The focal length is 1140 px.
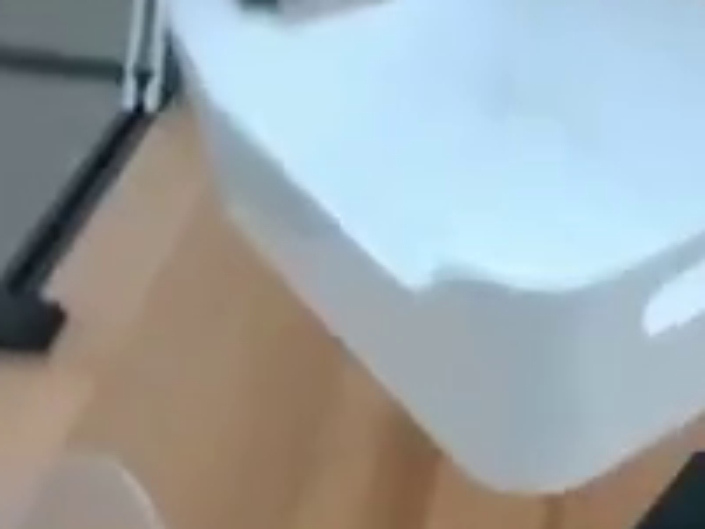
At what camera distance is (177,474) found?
0.438m

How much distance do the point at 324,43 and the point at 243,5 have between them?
32 mm

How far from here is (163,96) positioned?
2.028ft

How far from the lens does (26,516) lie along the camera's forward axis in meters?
0.435

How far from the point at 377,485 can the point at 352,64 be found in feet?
0.496

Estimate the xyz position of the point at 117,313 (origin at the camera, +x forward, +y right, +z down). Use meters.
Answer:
(0.507, -0.093, 0.021)

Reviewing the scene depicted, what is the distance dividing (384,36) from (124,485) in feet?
0.610

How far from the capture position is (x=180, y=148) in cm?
58.9

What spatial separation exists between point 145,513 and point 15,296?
0.132 m

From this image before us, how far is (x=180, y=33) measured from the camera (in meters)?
0.379

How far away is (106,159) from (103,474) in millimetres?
197

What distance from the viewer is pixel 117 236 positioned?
54.4 cm

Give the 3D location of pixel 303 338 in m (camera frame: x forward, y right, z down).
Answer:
(0.482, -0.018, 0.030)

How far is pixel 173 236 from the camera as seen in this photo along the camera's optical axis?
0.540 m

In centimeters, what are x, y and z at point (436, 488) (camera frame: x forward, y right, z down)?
(41.7, 3.1, 8.2)

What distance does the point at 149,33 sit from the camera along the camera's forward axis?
24.08 inches

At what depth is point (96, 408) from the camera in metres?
0.469
